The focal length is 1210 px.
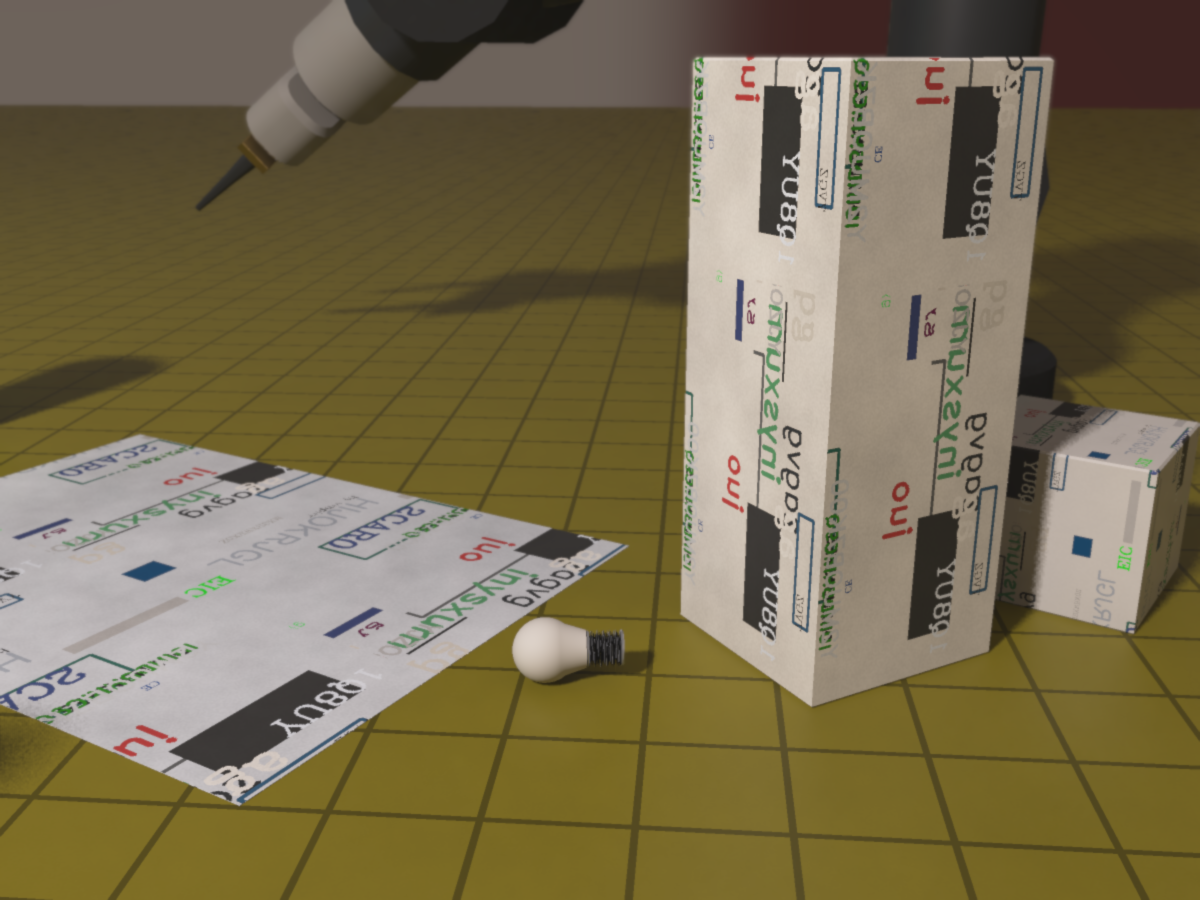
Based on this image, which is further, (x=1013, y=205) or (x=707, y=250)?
(x=707, y=250)

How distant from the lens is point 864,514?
36.0cm

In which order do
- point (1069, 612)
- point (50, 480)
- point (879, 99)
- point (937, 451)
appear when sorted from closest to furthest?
point (879, 99) < point (937, 451) < point (1069, 612) < point (50, 480)

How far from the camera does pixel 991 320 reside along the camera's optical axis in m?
0.363

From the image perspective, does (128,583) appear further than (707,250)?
Yes

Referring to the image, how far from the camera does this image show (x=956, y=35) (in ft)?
1.970

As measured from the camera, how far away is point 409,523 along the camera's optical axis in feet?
1.699

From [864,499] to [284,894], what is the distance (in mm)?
192

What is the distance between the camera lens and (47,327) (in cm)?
89.3

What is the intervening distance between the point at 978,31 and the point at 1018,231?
0.284 m

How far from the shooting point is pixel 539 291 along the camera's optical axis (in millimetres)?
1029

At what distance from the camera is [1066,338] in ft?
2.815

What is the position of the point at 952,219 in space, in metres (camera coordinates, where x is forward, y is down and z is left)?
(0.345, -0.066, -0.100)

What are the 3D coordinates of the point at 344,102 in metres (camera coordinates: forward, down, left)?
(0.708, -0.203, 0.149)

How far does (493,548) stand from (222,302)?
0.580 metres

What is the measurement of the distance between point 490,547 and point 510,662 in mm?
99

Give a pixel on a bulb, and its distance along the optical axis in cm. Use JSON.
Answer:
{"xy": [563, 649], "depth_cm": 37.8}

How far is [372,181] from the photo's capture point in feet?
6.333
